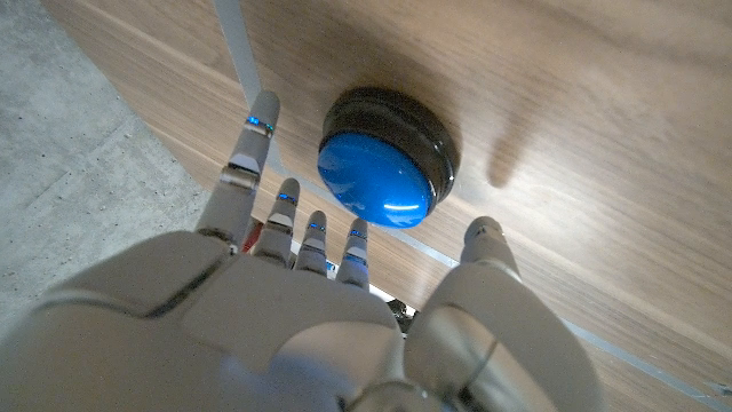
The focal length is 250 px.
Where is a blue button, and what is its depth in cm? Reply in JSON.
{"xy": [372, 177], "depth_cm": 13.7}
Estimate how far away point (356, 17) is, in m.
0.112
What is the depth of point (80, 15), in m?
0.214
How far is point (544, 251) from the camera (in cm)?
17.3
